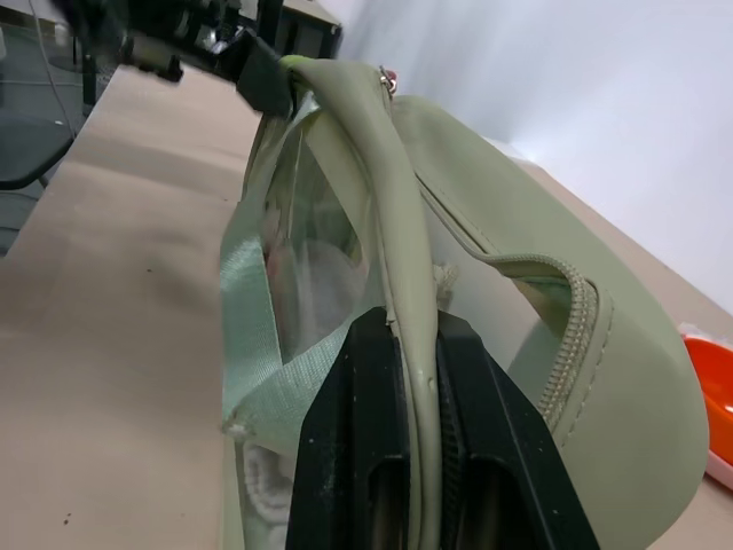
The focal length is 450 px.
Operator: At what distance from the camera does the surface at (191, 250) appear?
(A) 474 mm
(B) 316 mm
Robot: B
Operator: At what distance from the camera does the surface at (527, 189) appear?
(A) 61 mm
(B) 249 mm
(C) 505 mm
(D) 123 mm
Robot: D
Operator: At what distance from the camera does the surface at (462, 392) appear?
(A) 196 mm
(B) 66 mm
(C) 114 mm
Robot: B
